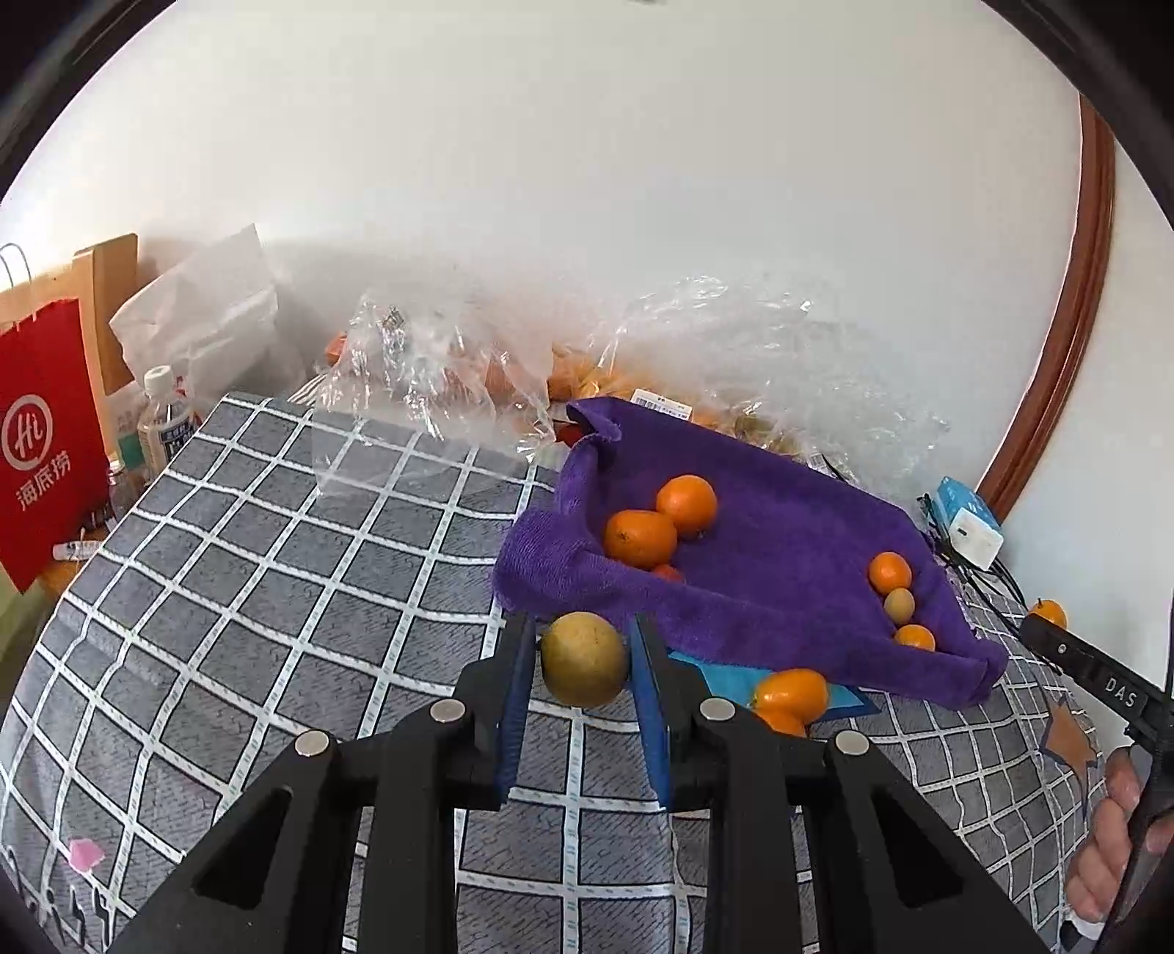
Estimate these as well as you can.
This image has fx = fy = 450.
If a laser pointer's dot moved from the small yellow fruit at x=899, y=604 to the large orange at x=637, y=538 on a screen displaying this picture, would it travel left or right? left
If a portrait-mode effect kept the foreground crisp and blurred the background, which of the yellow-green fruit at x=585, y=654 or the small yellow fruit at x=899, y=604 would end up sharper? the yellow-green fruit
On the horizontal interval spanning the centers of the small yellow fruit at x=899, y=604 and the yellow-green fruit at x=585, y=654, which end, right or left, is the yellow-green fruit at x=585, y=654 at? left
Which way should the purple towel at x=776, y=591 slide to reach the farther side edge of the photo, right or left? left
